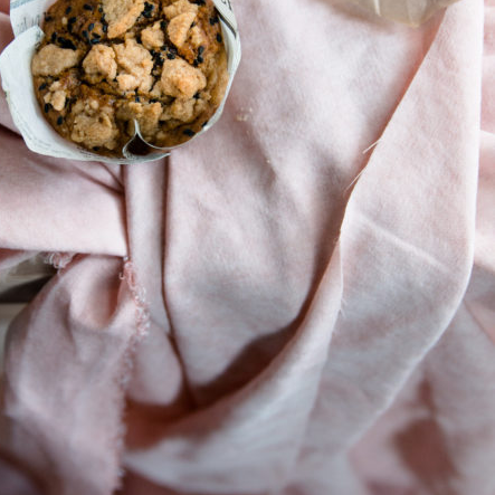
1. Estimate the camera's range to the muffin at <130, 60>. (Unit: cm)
38.9
